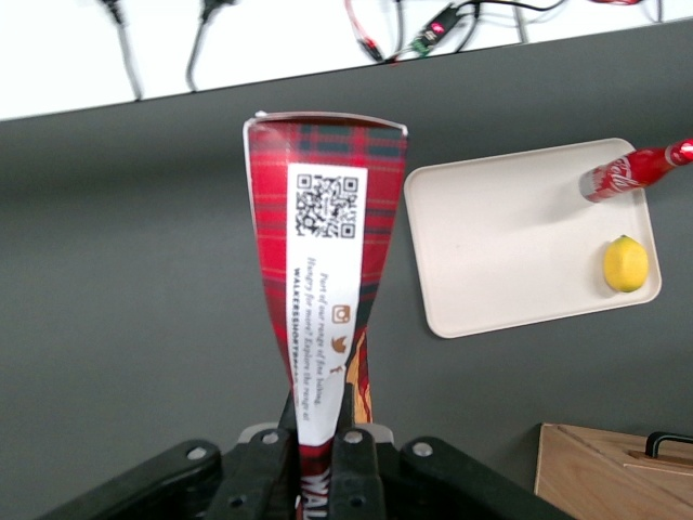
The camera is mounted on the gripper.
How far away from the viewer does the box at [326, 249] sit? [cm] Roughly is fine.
approx. 10 centimetres
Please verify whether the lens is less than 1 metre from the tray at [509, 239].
yes
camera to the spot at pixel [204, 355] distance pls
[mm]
approx. 633 millimetres
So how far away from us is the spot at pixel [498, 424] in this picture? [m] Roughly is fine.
approx. 0.64 metres
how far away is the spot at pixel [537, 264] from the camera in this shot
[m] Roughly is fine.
approx. 0.65 metres
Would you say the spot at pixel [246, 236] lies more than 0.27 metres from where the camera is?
yes
